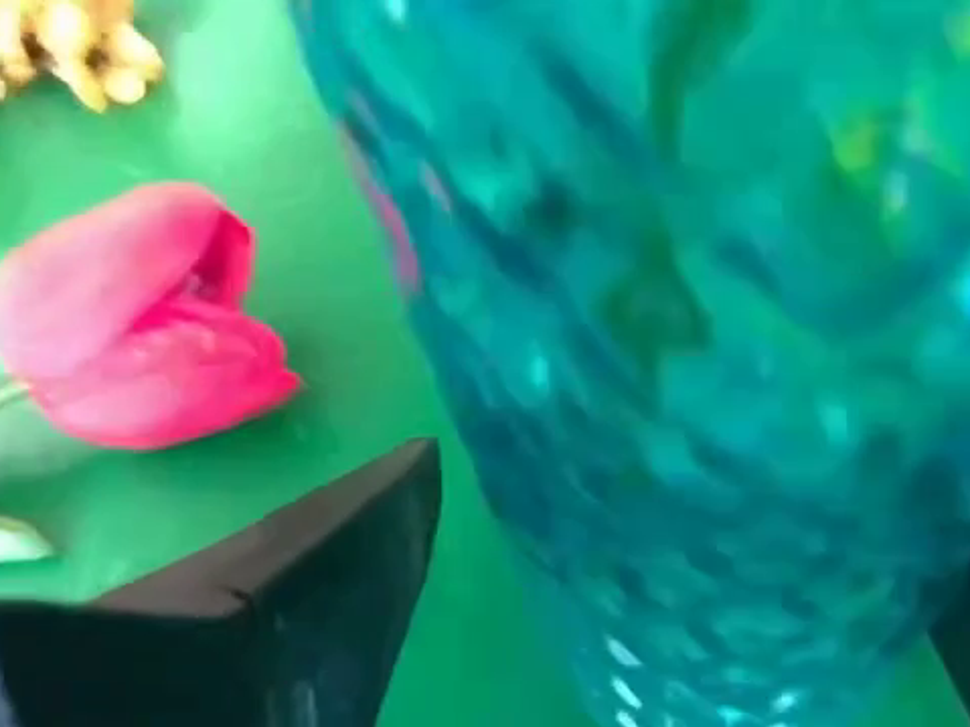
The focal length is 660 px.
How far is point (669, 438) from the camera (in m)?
0.06
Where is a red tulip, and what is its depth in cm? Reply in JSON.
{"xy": [132, 320], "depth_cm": 11.3}
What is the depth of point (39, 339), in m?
0.11
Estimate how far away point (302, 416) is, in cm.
13.0
